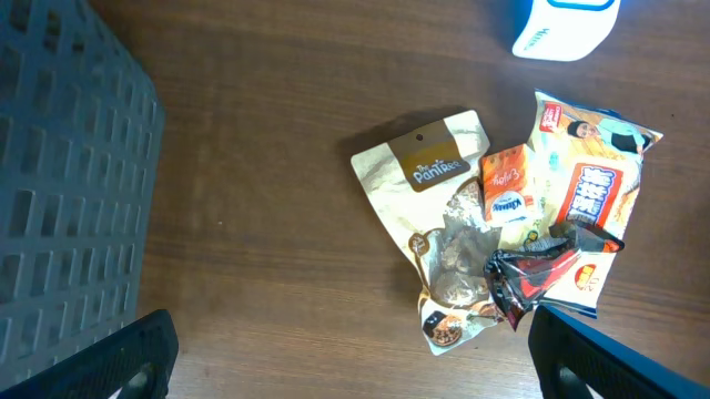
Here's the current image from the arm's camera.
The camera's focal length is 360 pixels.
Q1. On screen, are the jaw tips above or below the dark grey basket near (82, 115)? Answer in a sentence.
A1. The jaw tips appear below the dark grey basket near (82, 115) in the frame.

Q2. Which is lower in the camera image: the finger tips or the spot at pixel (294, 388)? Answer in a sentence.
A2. The spot at pixel (294, 388) is lower in the camera image.

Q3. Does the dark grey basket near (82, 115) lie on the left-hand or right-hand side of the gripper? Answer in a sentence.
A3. Aligning the TCP with the dark grey basket near (82, 115) requires a shift to the left.

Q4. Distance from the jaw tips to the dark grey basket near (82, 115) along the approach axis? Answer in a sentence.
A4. To be level with the dark grey basket near (82, 115), the gripper must still advance 184 mm.

